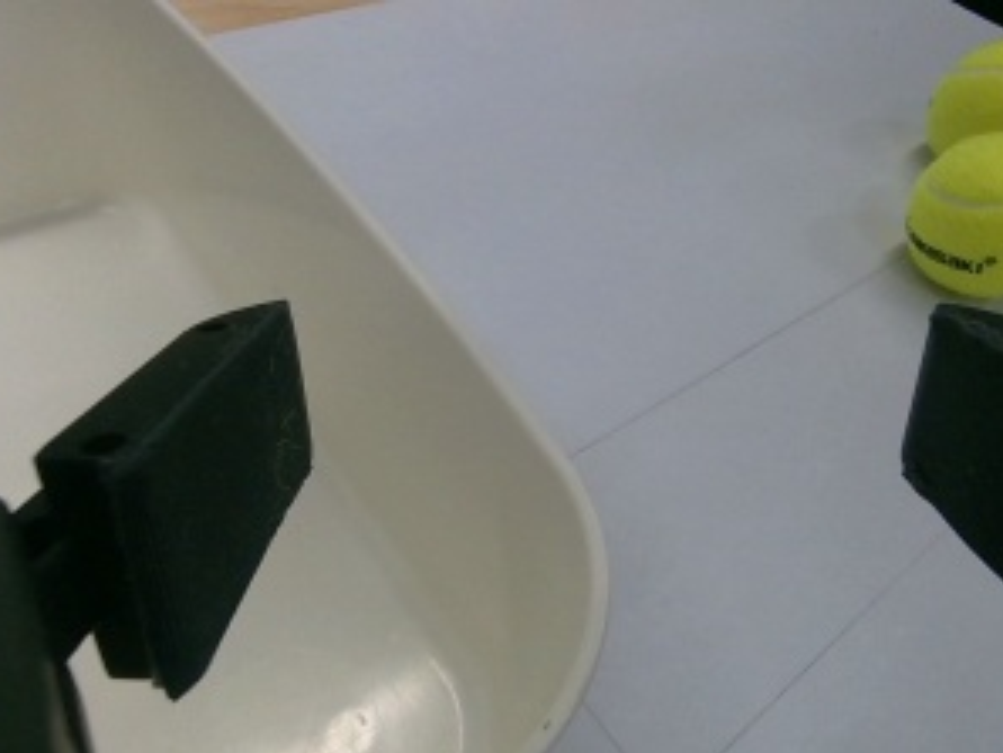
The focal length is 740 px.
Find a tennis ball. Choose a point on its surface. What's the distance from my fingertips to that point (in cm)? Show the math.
Where the fingertips would meet: at (592, 373), depth ~ 10.8 cm
Tennis ball: at (1001, 200), depth ~ 27.5 cm
Ahead = object depth - fingertip depth = 27.5 - 10.8 = 16.7 cm
Right of the fingertips ~ 16.2 cm
Down from the fingertips ~ -7.3 cm
Total distance = sqrt(ahead**2 + right**2 + down**2) = sqrt(16.7**2 + 16.2**2 + (-7.3)**2) = 24.4 cm
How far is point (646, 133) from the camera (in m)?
0.364
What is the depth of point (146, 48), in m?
0.209
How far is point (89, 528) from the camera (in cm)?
6.5
